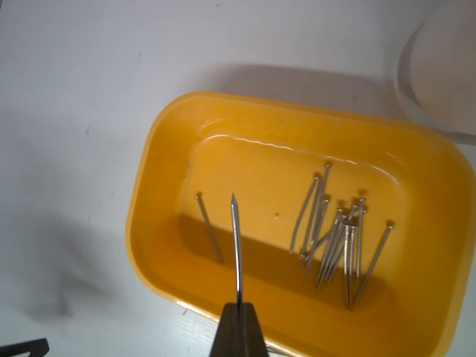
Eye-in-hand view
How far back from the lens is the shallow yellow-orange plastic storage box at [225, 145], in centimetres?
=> 23.7 centimetres.
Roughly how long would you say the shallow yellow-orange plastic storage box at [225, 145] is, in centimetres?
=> 24.1 centimetres.
